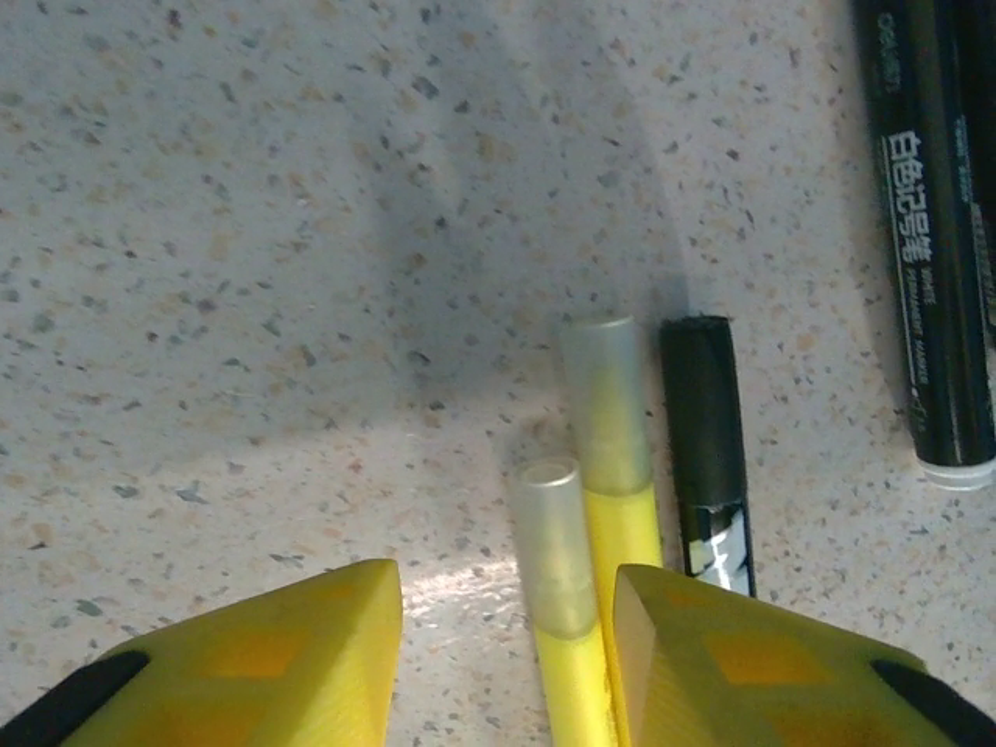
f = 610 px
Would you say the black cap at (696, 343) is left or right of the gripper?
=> Right
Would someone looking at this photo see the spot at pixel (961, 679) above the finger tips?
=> No
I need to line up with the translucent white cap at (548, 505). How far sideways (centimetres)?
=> Right: 0.9 cm
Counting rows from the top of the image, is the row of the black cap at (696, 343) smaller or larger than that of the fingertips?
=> Smaller
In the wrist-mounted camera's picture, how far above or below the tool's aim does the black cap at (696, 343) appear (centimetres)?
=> Up: 2.3 cm
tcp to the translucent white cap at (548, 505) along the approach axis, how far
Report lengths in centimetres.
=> 3.4 cm
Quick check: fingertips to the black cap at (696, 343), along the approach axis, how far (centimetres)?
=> 4.3 cm
